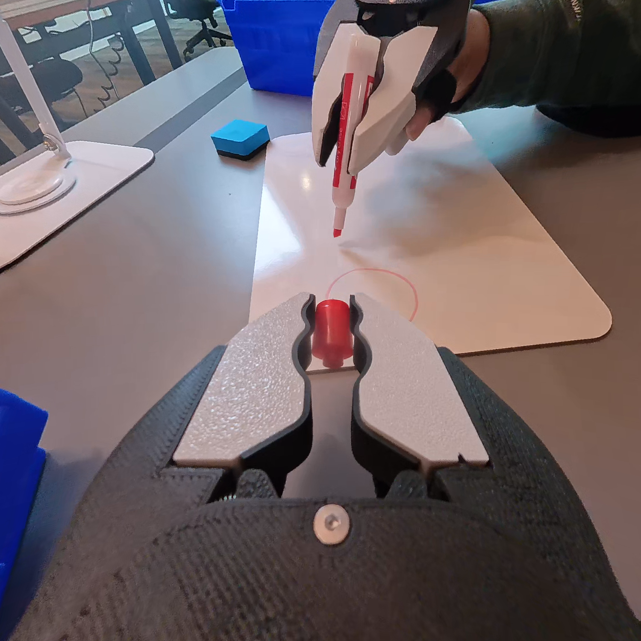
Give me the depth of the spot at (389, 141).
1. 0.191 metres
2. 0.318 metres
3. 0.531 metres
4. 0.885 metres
1.
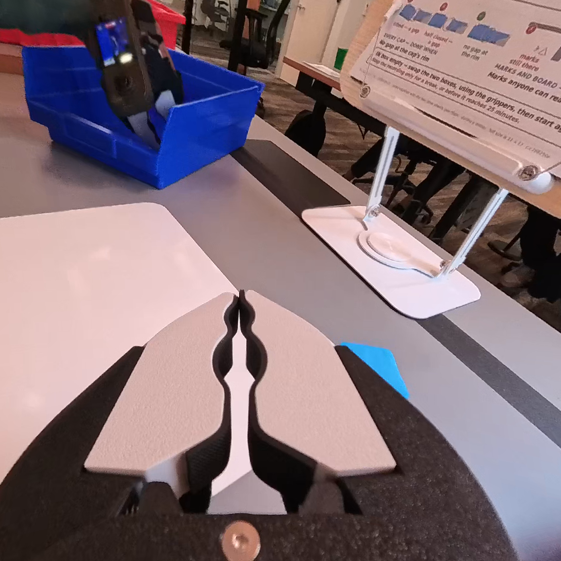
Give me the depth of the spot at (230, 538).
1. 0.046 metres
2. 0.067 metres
1.
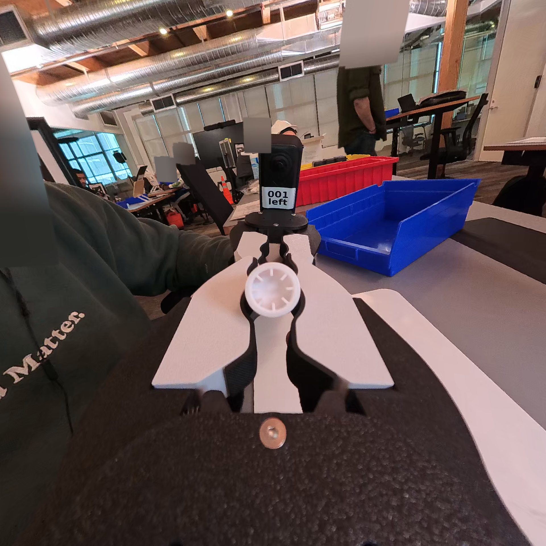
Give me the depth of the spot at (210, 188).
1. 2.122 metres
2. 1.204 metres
2.
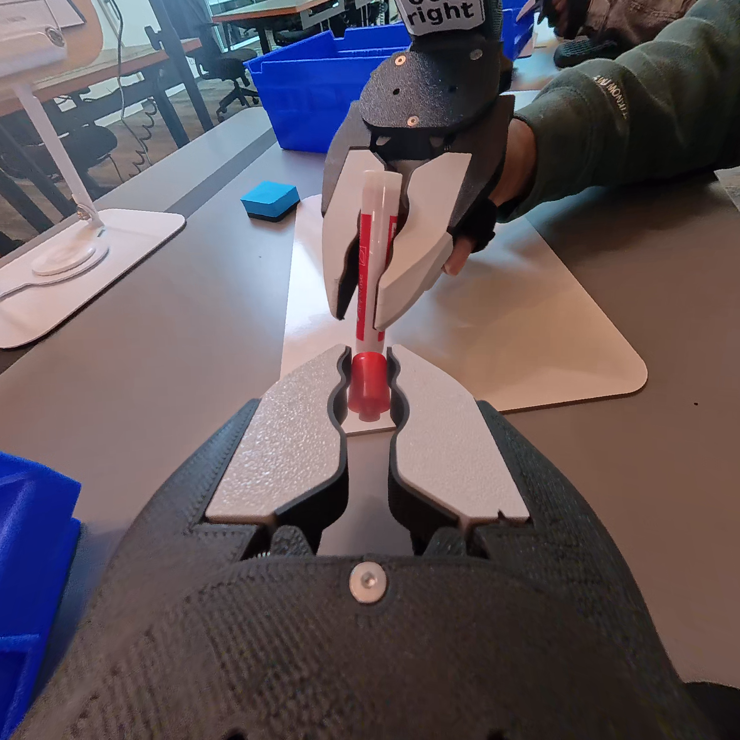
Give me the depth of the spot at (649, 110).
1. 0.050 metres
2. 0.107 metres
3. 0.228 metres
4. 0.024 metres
3.
